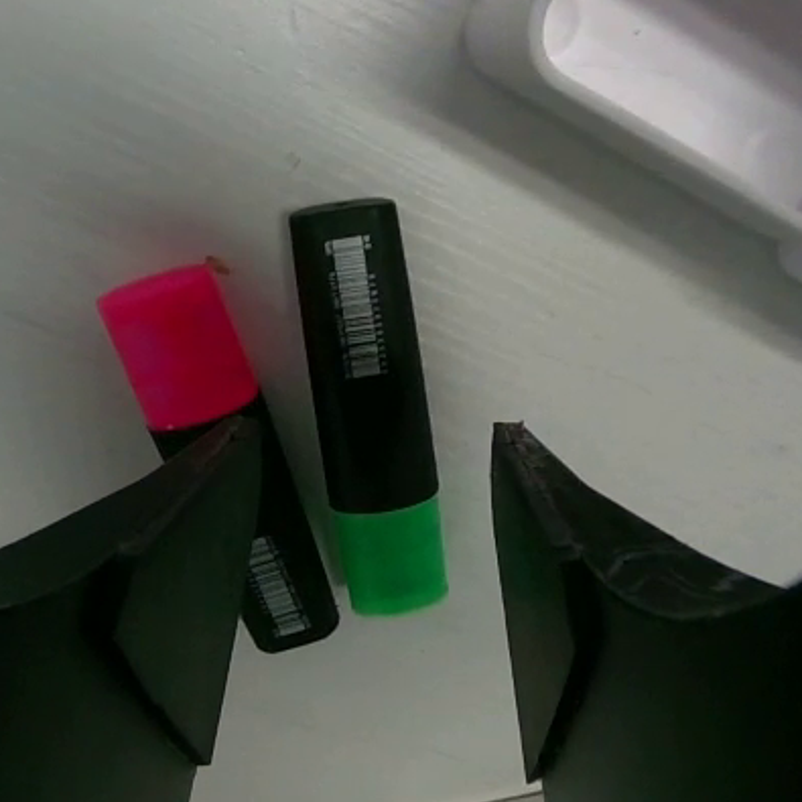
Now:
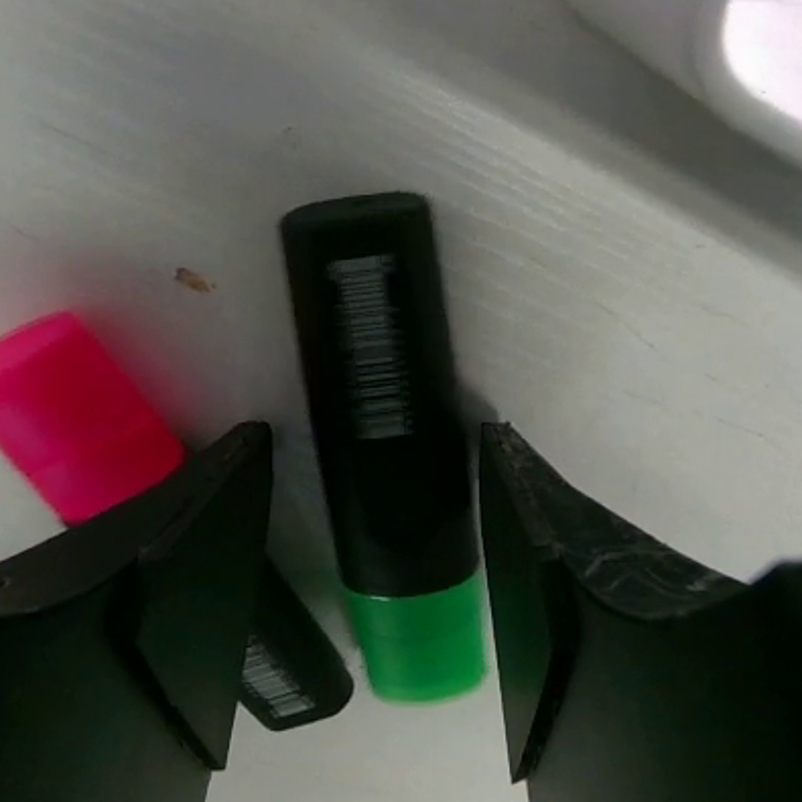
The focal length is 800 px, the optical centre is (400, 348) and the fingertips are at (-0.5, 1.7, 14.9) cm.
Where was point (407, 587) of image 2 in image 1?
[381, 503]
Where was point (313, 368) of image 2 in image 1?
[312, 325]
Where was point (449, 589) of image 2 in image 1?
[415, 506]
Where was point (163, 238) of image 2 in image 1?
[198, 231]
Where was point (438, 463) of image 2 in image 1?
[404, 398]
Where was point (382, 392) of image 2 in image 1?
[364, 340]
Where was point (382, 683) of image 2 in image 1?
[361, 597]
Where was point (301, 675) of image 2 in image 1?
[302, 595]
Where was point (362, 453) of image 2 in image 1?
[347, 391]
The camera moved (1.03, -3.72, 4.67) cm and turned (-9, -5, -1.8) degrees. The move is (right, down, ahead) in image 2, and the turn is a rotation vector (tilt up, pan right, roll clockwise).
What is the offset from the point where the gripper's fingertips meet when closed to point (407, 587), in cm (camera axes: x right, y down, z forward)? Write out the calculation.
Match in image 1: (381, 503)
Lens distortion: small
Corrected for the turn = (381, 503) rotated by (9, 5, 1.8) degrees = (448, 376)
Shift in y = 376 - 587 = -211 px
Pixels from centre = 376 - 348 = 28 px
Depth = (focal length * move down - pixels from centre * move ahead) / shift = (800 * (-3.72) - 28 * 4.67) / (-211) = (-2976 - 130.76) / (-211) = -3106.76 / (-211) = 14.7 cm
Right of the camera = (x - centre x) * depth / focal length = (407 - 400) * 14.7 / 800 = 0.1 cm
Down from the camera = (y - centre y) * depth / focal length = (587 - 348) * 14.7 / 800 = 4.4 cm
Offset = (right, down, depth) - fingertips = (0.1, 4.4, 14.7) - (-0.5, 1.7, 14.9) = (0.6, 2.7, -0.2) cm
Would closing now pinch that exact spot? maybe
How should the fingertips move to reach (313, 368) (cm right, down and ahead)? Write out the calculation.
Match in image 1: (312, 325)
Lens distortion: small
Corrected for the turn = (312, 325) rotated by (9, 5, 1.8) degrees = (384, 196)
Shift in y = 196 - 368 = -172 px
Pixels from centre = 196 - 348 = -152 px
Depth = (focal length * move down - pixels from centre * move ahead) / shift = (800 * (-3.72) - (-152) * 4.67) / (-172) = (-2976 - (-709.84)) / (-172) = -2266.16 / (-172) = 13.2 cm
Right of the camera = (x - centre x) * depth / focal length = (313 - 400) * 13.2 / 800 = -1.4 cm
Down from the camera = (y - centre y) * depth / focal length = (368 - 348) * 13.2 / 800 = 0.3 cm
Offset = (right, down, depth) - fingertips = (-1.4, 0.3, 13.2) - (-0.5, 1.7, 14.9) = (-0.9, -1.4, -1.7) cm
Would closing now pinch that exact spot? no
